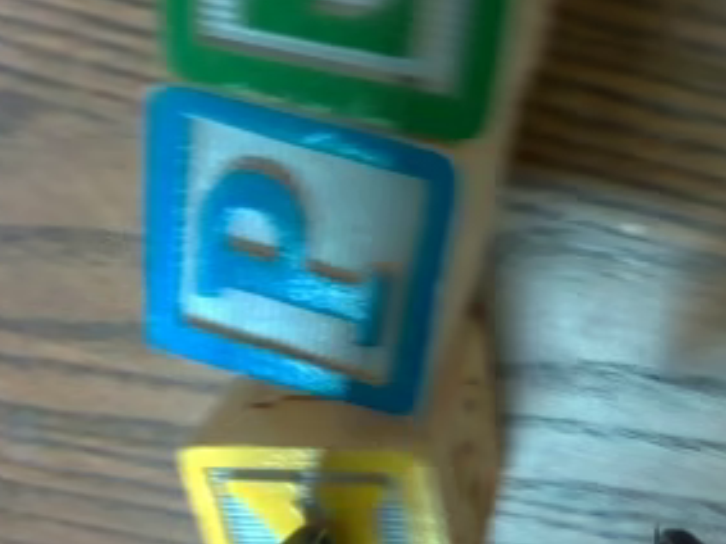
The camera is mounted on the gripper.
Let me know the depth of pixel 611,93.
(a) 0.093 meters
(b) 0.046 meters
a

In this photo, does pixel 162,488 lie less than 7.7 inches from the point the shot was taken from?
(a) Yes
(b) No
a

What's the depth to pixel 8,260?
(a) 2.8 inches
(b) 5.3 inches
b

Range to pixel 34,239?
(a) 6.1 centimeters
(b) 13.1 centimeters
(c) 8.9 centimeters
b

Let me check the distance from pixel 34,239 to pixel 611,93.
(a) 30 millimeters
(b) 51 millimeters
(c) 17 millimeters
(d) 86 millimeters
d

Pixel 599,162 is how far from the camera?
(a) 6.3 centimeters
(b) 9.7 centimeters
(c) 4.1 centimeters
b

